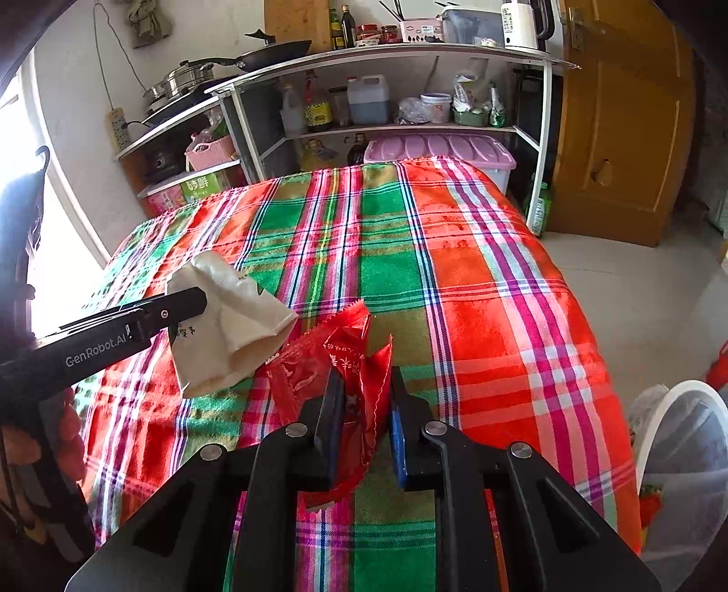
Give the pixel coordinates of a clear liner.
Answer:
(683, 455)

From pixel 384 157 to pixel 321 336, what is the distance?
35.95 inches

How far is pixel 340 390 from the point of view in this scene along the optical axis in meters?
0.096

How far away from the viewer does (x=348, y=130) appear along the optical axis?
0.976 m

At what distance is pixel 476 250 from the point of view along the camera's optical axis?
0.203 metres

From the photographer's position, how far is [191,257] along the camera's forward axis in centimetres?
26.0

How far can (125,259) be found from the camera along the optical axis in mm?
313

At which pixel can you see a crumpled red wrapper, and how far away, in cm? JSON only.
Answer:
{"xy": [336, 364], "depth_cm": 11.1}

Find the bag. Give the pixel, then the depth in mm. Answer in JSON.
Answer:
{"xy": [227, 318], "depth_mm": 157}

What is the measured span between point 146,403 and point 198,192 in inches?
46.43

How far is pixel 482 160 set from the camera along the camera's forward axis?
0.780 meters

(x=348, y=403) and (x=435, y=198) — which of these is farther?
(x=435, y=198)

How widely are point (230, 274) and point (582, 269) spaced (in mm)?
1151

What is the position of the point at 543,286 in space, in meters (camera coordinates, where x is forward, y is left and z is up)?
(0.170, -0.130, 0.015)

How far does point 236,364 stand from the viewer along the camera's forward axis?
152 millimetres

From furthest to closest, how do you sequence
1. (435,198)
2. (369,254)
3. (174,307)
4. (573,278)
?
(573,278) > (435,198) > (369,254) > (174,307)

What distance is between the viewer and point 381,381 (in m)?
0.103

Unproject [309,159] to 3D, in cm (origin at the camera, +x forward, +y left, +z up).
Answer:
(113.3, 24.1, 66.9)

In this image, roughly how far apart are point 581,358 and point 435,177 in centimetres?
24.3

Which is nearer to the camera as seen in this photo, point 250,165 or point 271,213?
point 271,213
